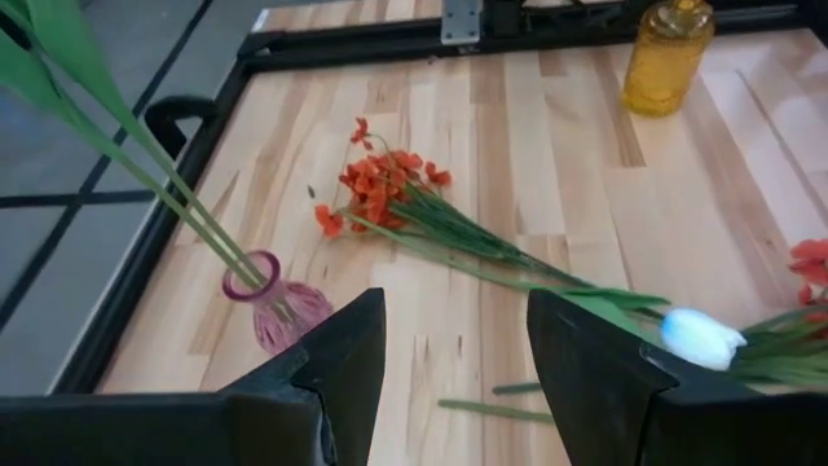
To put the blue-tinged white tulip at (700, 338) dead centre, is aiming the camera a bit more to the right the correct fix?
Yes
To grab the blue-tinged white tulip at (700, 338) from the side while staying clear of the pink vase at (291, 306), approach from its left or right side, camera's view?
Right
Measuring the yellow vase at (674, 38)'s sideways offset from the gripper along the camera's right-to-left axis, is it positive or negative?
Negative
If the arm must stay on the far side of the pink vase at (291, 306) from the yellow vase at (674, 38), which side of the pink vase at (291, 306) should it be on, right or left?
Left
Which of the yellow vase at (674, 38) or the pink vase at (291, 306) leaves more empty space between itself and the bottom of the image?
The yellow vase
